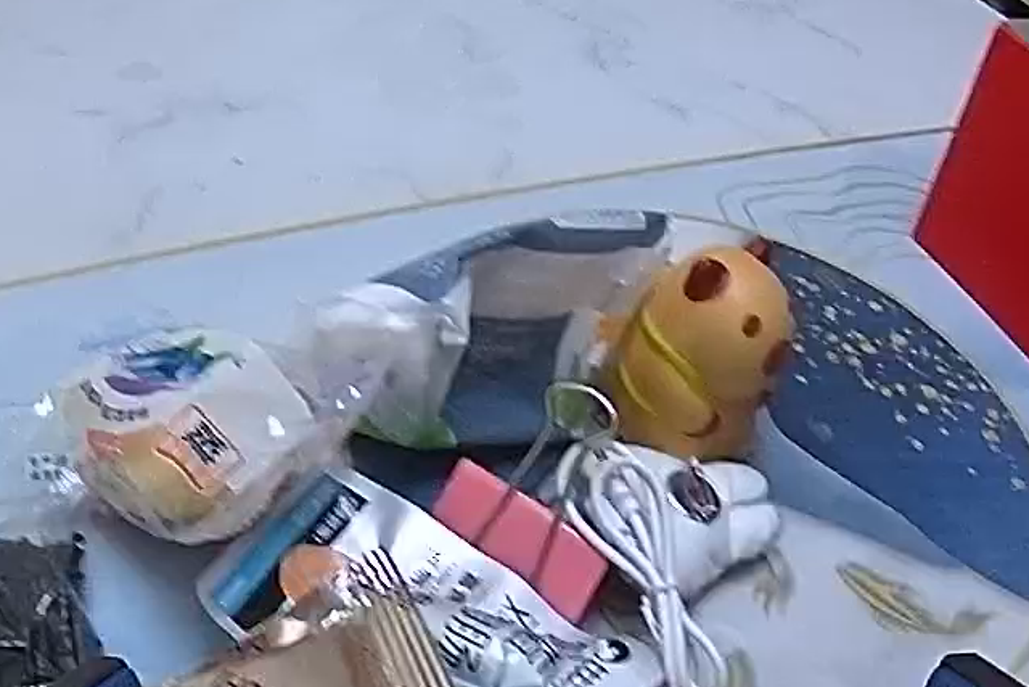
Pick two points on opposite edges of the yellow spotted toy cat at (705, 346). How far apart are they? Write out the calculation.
Physical size ≈ 4.6 cm
Edges: (631, 315), (775, 376)
Size in the image = sqrt((775 - 631)^2 + (376 - 315)^2) = 156 px
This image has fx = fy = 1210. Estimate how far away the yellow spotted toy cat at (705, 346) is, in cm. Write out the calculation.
Depth = focal length * physical size / size in the image = 1210 * 4.6 / 156 = 35.7 cm
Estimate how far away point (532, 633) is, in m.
0.312
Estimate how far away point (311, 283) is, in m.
0.422
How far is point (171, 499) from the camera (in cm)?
28.0
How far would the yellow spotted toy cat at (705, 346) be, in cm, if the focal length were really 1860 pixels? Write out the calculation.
Depth = focal length * physical size / size in the image = 1860 * 4.6 / 156 = 54.8 cm
